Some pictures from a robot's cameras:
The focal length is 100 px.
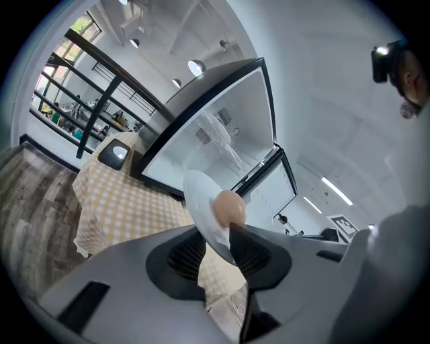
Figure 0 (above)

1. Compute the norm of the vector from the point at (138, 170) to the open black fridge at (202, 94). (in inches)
9.0 in.
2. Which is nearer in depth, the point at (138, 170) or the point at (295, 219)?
The point at (138, 170).
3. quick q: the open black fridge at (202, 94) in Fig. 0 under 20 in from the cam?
Yes.
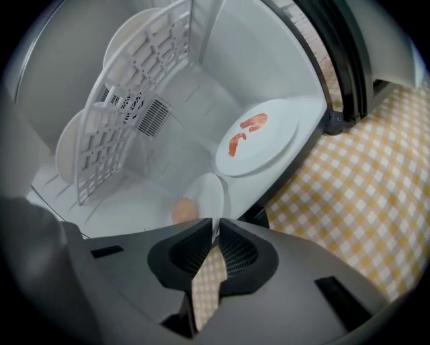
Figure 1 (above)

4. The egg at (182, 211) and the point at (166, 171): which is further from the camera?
The point at (166, 171).
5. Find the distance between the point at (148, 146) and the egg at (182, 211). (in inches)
8.0 in.
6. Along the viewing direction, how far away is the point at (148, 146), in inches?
9.5 in.
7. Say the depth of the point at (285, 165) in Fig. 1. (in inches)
3.9 in.
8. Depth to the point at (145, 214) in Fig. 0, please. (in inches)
8.2 in.
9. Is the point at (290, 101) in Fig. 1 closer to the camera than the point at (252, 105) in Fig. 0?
Yes.
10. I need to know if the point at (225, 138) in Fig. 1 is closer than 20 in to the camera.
Yes.
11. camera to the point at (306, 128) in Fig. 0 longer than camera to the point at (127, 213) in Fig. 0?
Yes.
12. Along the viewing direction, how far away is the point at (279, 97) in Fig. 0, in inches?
49.1 in.
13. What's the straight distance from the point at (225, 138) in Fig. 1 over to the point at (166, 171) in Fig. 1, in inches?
7.4 in.
